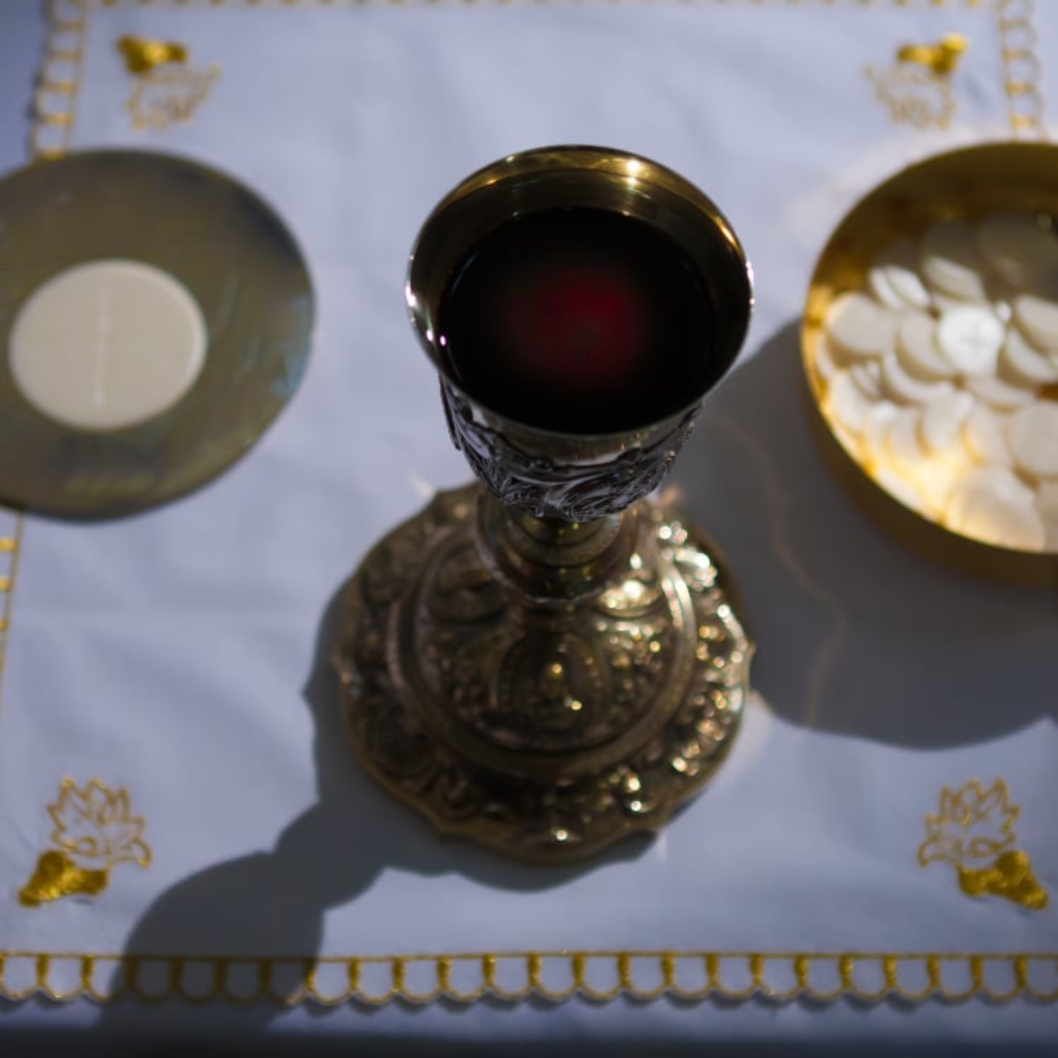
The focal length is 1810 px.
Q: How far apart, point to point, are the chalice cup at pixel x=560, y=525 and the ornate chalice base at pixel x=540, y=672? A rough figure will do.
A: The distance is about 0.08 meters.
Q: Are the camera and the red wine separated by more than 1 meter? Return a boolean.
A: false
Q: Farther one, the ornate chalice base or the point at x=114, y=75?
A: Farther: the point at x=114, y=75
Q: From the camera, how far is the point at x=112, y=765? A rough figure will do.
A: That's 0.60 meters.
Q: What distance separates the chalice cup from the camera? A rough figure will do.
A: The depth is 0.54 meters.
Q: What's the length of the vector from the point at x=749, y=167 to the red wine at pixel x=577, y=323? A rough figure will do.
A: That's roughly 0.22 meters.
